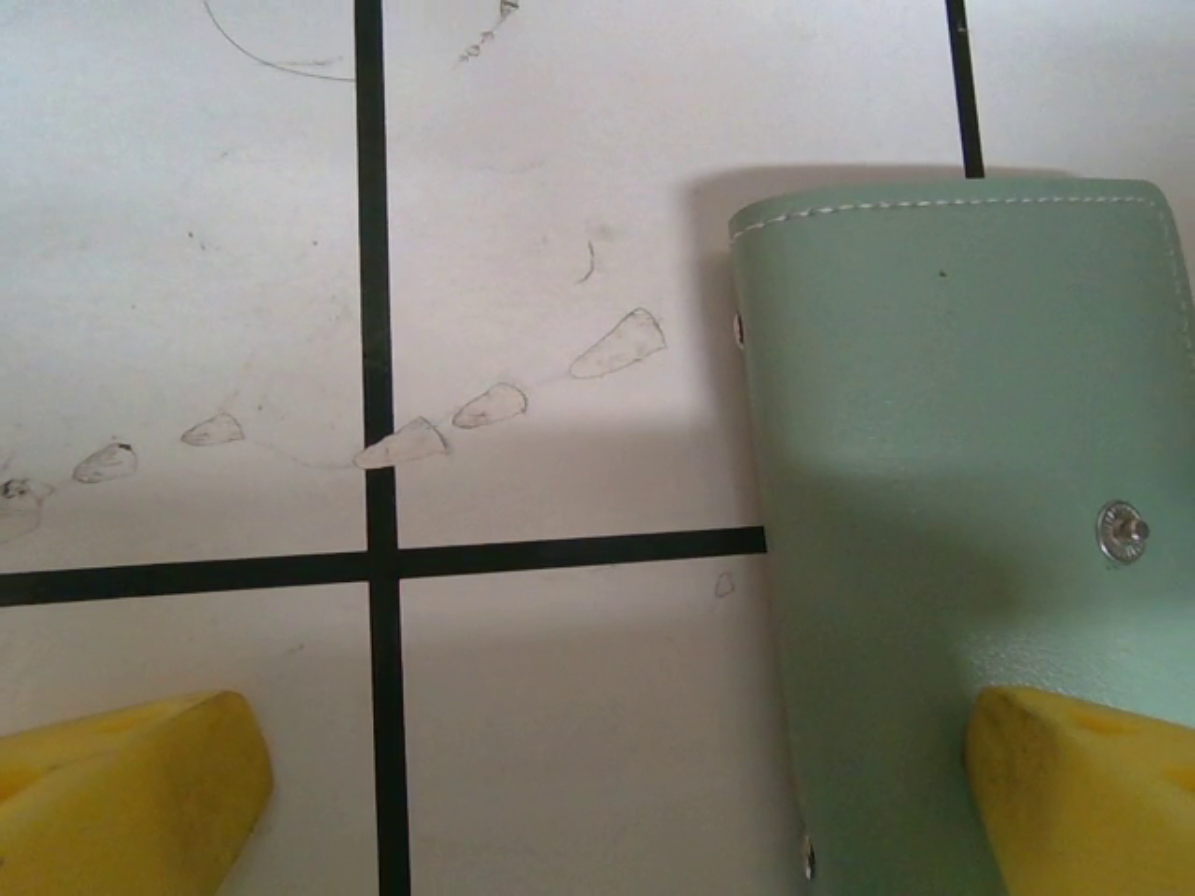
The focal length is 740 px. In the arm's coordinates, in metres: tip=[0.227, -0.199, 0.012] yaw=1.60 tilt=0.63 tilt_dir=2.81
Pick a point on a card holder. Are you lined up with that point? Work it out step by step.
Card holder: pixel (934, 469)
Where the gripper would land, going straight down: (589, 707)
Error right in the picture ≈ 0.042 m
Error up in the picture ≈ 0.032 m
Picture right, in the arm's axes = (cos(yaw), sin(yaw)) = (cos(1.60), sin(1.60)) = (-0.029, 1.000)
Picture up, in the arm's axes = (-sin(yaw), cos(yaw)) = (-1.000, -0.029)
Move = error right × picture right + error up × picture up = 0.042 × (-0.029, 1.000) + 0.032 × (-1.000, -0.029) = (-0.033, 0.041) m
Goal = tip + move = (0.227, -0.199) + (-0.033, 0.041) = (0.194, -0.158) m
Length of the move = √((-0.033)² + 0.041²) = 0.053 m
Lined up (within 0.02 m)? 0.053 ≥ 0.02, so no
